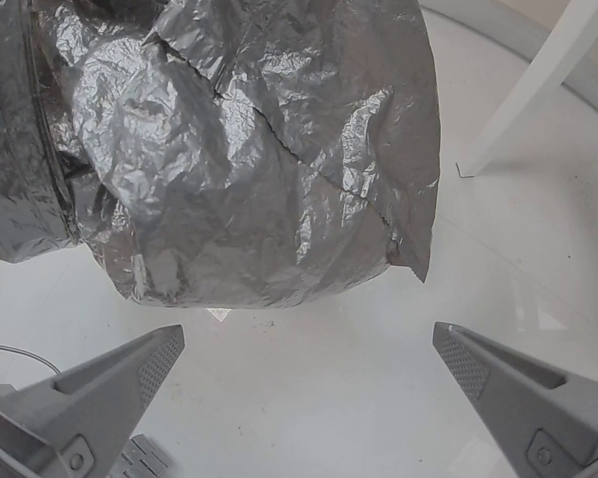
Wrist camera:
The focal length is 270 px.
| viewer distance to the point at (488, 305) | 29.8 centimetres |
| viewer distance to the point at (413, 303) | 30.8 centimetres |
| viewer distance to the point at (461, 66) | 38.7 centimetres |
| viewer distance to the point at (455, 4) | 37.8 centimetres |
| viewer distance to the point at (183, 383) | 30.6 centimetres |
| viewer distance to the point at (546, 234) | 30.7 centimetres |
